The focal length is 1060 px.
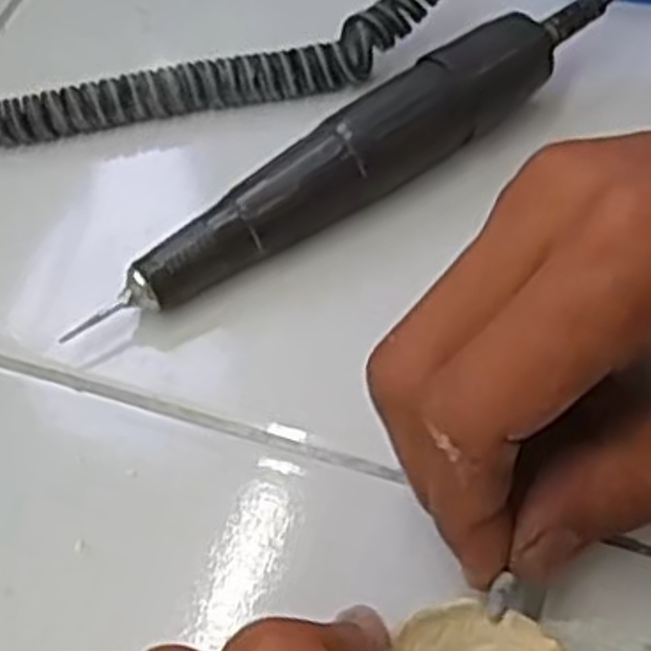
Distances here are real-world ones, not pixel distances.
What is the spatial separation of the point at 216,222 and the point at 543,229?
4.24 inches

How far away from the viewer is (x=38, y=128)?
343 millimetres

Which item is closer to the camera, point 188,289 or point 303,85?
point 188,289

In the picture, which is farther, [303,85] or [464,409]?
[303,85]

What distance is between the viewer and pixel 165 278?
29.8cm

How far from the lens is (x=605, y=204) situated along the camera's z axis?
0.689ft

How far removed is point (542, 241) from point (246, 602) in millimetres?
112

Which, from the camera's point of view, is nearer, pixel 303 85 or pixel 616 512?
pixel 616 512

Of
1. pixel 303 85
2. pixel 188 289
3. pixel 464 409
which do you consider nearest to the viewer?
pixel 464 409

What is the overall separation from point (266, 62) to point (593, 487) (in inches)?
7.26

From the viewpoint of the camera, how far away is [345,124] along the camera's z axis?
31.5 cm

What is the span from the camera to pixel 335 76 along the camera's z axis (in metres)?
0.353

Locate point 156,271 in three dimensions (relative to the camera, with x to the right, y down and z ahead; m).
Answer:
(-0.047, -0.015, 0.296)

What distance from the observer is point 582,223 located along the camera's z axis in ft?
0.701

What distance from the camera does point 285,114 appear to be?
35.8cm

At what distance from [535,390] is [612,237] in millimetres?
32

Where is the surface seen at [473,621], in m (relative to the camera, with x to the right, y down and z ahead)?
(0.032, 0.065, 0.230)

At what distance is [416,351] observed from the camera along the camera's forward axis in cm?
23.2

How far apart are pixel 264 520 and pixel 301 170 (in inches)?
3.95

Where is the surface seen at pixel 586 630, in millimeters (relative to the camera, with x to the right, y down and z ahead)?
(62, 72, 250)

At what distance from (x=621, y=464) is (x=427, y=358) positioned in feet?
0.160

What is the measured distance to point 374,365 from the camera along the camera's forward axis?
9.60 inches

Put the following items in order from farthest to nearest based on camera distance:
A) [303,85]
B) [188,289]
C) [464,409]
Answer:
[303,85] > [188,289] > [464,409]
